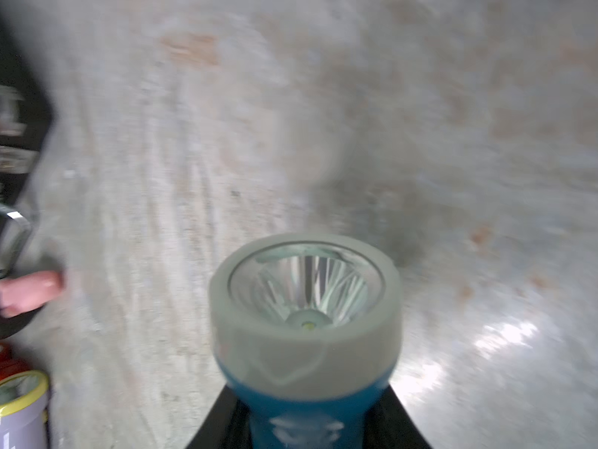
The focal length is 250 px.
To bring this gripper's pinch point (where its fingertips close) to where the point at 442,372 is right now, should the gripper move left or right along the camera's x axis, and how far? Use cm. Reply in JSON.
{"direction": "right", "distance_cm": 7.1}

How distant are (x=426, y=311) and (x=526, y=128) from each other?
9.1cm

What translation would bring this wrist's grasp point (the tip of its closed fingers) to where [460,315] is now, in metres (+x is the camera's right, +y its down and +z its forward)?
(0.077, -0.008, 0.028)

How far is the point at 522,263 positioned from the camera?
0.369 feet

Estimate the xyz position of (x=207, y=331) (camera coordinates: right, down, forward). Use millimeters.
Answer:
(-68, 74, 189)

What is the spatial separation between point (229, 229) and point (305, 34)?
12.3 cm

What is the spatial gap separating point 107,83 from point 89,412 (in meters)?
0.29

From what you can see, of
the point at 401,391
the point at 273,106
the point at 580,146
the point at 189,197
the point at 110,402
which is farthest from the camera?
the point at 110,402

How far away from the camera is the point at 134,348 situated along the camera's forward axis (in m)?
0.22

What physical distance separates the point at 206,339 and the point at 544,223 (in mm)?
210

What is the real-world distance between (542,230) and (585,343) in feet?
0.15

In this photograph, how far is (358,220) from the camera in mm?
141

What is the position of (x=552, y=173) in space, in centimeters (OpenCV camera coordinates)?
(11.0, -2.1, 10.7)

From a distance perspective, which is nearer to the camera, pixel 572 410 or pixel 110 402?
pixel 572 410

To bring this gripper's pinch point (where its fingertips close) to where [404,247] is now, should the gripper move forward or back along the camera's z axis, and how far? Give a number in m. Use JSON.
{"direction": "forward", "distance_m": 0.037}

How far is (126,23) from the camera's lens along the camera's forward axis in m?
0.20

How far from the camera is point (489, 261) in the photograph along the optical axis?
0.385 feet

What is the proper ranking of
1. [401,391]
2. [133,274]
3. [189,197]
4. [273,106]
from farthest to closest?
[133,274]
[189,197]
[273,106]
[401,391]

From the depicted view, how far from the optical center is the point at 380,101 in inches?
5.25

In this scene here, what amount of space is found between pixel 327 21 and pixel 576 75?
0.12m

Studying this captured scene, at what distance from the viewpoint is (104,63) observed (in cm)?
21.8

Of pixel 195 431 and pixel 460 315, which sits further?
pixel 195 431

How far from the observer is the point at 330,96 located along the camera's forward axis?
14.4 cm

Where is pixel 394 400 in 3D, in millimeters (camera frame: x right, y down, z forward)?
(27, 46, 70)

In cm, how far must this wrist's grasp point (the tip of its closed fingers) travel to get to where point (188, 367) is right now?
14.6

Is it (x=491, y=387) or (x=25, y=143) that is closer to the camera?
(x=491, y=387)

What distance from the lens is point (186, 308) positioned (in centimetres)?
19.6
